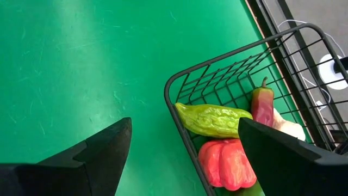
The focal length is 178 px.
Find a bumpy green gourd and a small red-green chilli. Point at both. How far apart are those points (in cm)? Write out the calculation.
Bumpy green gourd: at (211, 119), depth ≈ 25.2 cm
Small red-green chilli: at (262, 106), depth ≈ 28.2 cm
Difference in the image plane ≈ 9.0 cm
Depth difference = 28.2 - 25.2 = 3.0 cm
Distance = sqrt(difference in the image plane^2 + depth difference^2) = sqrt(9.0^2 + 3.0^2) = 9.5 cm
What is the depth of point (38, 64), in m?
0.279
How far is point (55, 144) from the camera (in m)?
0.261
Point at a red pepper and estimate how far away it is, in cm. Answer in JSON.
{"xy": [226, 162], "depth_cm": 22.6}
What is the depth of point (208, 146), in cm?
25.2
